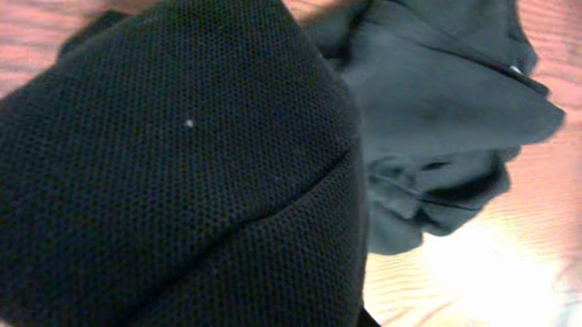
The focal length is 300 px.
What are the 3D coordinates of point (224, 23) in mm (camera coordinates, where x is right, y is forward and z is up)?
(-17, 73, 35)

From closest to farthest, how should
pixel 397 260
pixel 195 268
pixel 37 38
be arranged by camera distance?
pixel 195 268, pixel 37 38, pixel 397 260

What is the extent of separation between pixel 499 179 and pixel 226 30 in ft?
0.777

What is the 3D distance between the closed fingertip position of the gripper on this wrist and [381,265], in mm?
205

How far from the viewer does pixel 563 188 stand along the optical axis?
348mm

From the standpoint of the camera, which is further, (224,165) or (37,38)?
(37,38)

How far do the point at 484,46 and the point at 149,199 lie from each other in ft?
0.790

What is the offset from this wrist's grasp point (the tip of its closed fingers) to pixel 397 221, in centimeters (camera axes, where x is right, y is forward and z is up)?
(8.2, 13.4, -1.1)

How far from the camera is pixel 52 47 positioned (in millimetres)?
151

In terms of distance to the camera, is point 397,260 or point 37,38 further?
point 397,260

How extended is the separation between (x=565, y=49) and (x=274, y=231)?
381 millimetres

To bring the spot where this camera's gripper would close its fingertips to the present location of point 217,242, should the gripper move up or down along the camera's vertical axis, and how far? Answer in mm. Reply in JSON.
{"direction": "up", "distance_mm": 18}

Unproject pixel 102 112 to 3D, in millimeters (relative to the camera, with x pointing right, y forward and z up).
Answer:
(-40, 61, 11)

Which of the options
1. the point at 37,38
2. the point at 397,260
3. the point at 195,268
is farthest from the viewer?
the point at 397,260

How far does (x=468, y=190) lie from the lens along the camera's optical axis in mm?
226

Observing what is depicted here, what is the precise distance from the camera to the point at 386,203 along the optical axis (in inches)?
8.73

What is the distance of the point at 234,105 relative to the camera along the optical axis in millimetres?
69

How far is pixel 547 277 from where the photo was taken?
38.3 cm

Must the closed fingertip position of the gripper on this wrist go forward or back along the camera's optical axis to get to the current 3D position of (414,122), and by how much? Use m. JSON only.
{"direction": "forward", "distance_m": 0.106}

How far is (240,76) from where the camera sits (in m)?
0.071

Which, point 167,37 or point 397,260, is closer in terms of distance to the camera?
point 167,37

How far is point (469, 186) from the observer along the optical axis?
0.746 ft

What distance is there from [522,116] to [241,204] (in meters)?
0.201

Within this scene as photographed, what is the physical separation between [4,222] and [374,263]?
0.865 feet

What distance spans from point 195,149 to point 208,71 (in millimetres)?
20

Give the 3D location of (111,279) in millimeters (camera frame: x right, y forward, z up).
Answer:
(-33, 53, -21)

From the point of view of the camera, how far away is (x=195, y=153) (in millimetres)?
63
